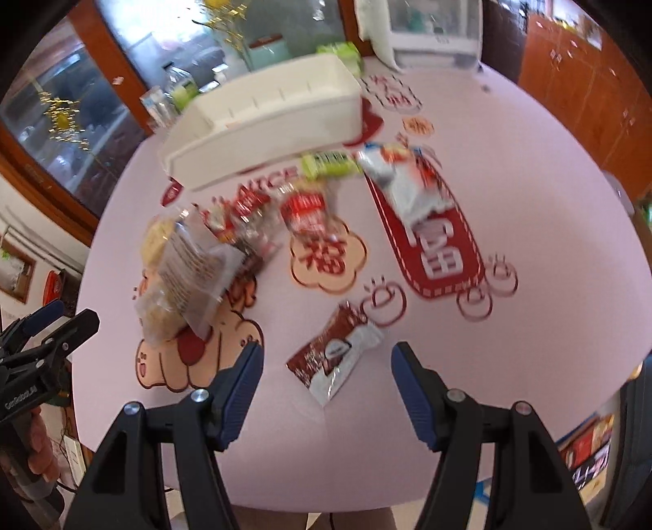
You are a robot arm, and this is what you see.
What's the camera's distance to point (393,217)? Use centimeters.
Answer: I'd estimate 25.9 centimeters.
what is distance between point (526,299) and point (205,133)
Use centimeters.
Answer: 60.5 centimeters
Who's closer to the camera, point (205,133) or point (124,279)?
Answer: Point (124,279).
Does point (526,299) sit beyond the 38 centimeters mark from the camera? Reply YES or NO.
Answer: NO
Find the depth of point (408,298). Use centimeters.
Answer: Looks like 22.3 centimeters.
